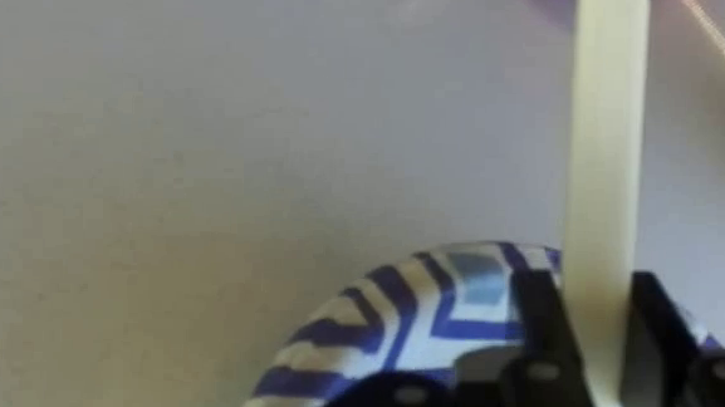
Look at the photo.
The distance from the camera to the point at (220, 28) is 0.219 metres.
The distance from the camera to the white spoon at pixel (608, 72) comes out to 0.150 metres.
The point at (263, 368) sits 0.185 metres from the camera.
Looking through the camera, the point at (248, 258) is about 0.195 metres away.
